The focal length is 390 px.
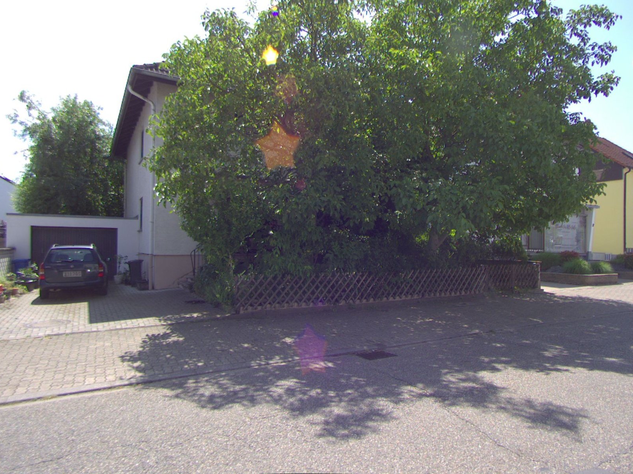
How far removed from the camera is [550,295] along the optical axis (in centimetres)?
1196

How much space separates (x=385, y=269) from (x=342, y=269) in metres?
1.22

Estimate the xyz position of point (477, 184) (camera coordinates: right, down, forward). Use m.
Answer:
(3.63, -1.14, 8.87)

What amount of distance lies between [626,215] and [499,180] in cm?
2858

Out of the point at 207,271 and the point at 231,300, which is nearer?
the point at 231,300

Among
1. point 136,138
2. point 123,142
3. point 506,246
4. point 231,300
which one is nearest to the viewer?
point 231,300

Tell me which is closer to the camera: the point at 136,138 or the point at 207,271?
the point at 207,271

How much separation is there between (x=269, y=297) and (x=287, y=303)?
1.59 feet

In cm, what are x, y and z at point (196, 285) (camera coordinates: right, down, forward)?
(-320, 124, 1033)

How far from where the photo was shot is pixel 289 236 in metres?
9.05

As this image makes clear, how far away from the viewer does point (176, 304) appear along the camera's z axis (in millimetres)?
8500

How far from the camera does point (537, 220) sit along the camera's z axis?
34.2 ft

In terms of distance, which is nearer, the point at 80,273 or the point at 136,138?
the point at 80,273

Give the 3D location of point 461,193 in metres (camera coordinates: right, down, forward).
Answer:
(3.22, -0.93, 8.78)

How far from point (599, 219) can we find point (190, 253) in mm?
30651

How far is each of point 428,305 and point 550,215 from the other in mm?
4640

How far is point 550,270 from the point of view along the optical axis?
17297mm

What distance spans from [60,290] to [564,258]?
64.2 ft

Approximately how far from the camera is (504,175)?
32.0ft

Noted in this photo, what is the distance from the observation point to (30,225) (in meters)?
14.6

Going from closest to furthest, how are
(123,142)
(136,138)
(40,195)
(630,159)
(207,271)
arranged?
(207,271)
(136,138)
(40,195)
(123,142)
(630,159)

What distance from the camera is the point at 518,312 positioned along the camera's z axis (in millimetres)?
9321

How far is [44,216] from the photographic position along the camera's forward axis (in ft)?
48.2
